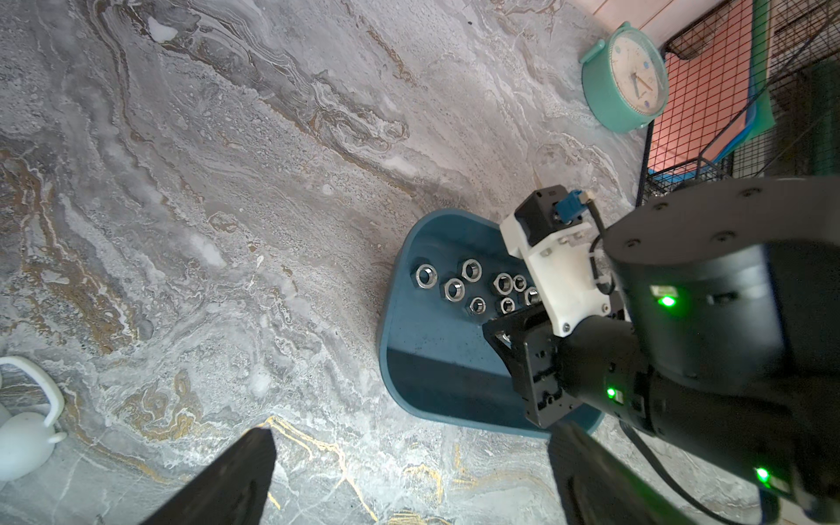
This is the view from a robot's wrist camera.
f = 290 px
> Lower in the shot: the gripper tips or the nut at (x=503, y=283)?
the gripper tips
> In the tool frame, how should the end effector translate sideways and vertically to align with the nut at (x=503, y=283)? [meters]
right 0.104 and down 0.078
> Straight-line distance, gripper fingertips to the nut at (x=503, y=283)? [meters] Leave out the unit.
0.264
